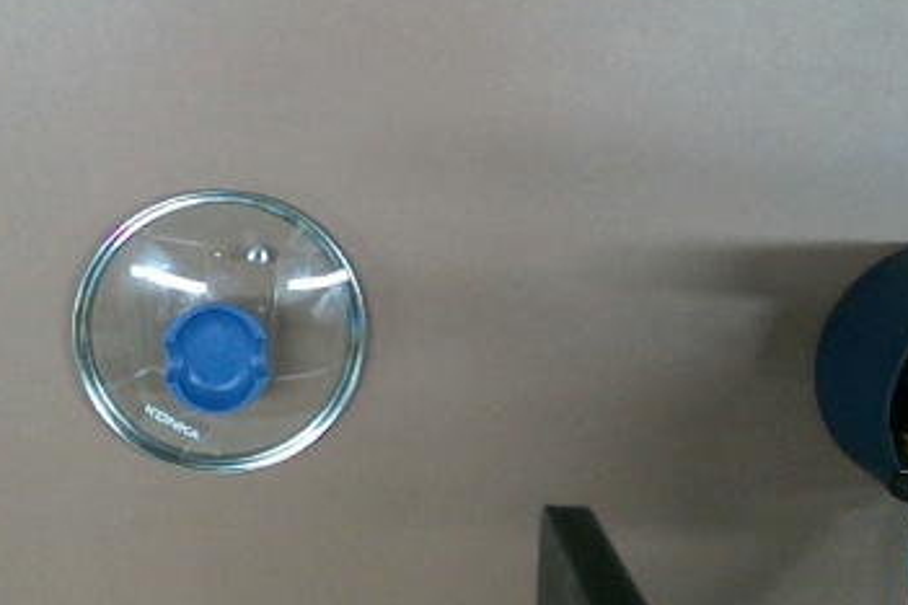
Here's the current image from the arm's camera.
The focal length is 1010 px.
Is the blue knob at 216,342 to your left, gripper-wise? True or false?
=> true
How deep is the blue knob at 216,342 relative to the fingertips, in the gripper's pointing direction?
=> 36.8 cm
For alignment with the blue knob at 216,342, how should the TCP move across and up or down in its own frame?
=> 3.9 cm to the left, 5.5 cm down
